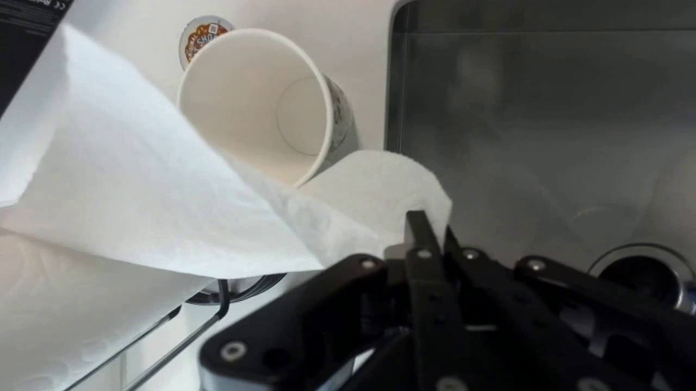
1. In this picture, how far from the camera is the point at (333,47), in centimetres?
It's about 31.5 cm away.
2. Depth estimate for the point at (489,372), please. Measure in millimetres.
Approximately 82 mm.
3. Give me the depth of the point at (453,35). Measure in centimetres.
Maybe 44.9 cm.
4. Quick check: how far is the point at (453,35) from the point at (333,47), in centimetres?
19.6 cm
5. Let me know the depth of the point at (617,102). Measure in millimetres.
The camera is 430 mm from the point at (617,102).
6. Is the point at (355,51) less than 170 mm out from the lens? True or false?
false
